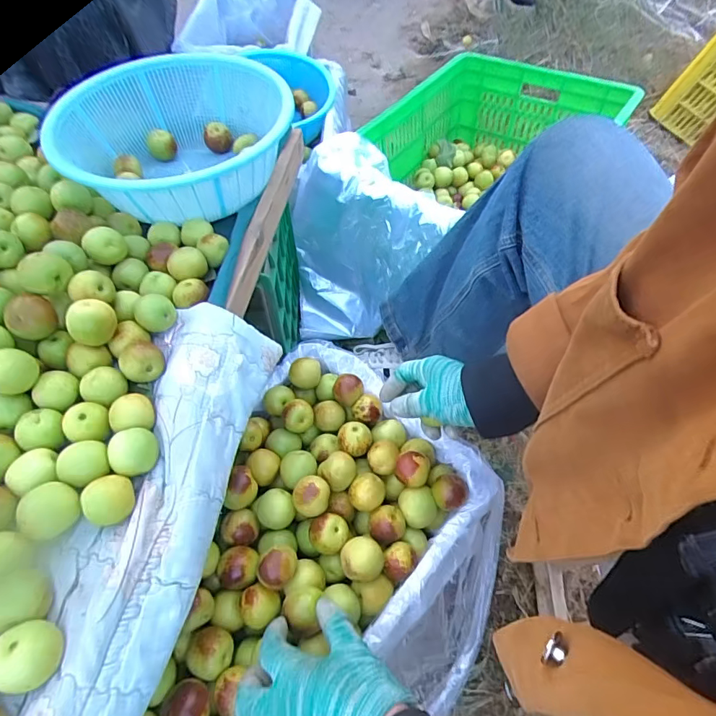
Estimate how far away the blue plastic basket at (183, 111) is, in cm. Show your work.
Endpoints: (40, 128), (291, 128)
Actual span ≈ 30.3 cm
Apparent span = 291 - 40 = 251 px
Focal length ≈ 450 px
Depth = focal length × actual span / apparent span = 450 × 30.3 / 251 = 54.3 cm
